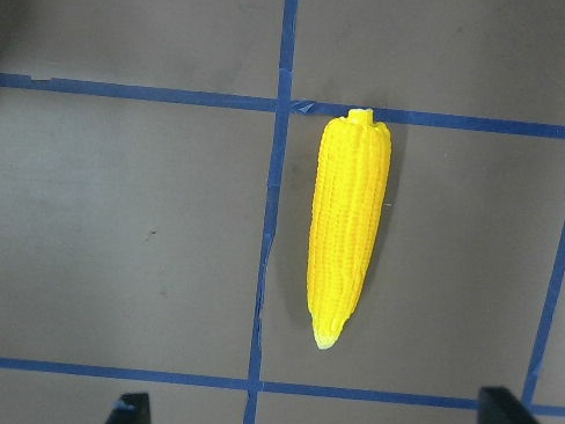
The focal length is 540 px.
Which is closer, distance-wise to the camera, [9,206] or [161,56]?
[161,56]

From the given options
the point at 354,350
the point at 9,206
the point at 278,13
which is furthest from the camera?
the point at 354,350

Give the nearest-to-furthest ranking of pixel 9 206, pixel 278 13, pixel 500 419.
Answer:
pixel 500 419
pixel 278 13
pixel 9 206

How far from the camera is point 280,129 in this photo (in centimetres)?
40.8

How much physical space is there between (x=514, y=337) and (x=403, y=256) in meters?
0.122

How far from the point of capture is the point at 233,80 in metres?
0.399

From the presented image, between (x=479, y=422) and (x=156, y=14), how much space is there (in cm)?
34.4

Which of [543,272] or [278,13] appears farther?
[543,272]

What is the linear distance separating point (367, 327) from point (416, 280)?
0.185ft

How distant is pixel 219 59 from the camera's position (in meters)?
0.395

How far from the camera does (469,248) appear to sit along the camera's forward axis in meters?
0.436

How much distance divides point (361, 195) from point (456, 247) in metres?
0.112

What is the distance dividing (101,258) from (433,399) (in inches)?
12.11

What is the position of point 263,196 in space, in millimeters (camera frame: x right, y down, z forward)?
(-15, -12, 422)

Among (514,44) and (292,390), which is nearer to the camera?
(514,44)

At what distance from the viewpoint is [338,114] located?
1.332 feet

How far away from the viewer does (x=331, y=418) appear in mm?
475

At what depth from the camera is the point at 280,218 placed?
1.400 feet

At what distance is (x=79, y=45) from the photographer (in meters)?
0.391

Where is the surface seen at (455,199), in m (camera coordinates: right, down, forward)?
(0.136, -0.010, 0.425)

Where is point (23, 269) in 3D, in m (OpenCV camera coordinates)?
(-0.212, 0.047, 0.436)

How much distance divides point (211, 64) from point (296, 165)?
99 mm

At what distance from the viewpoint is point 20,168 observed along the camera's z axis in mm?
414
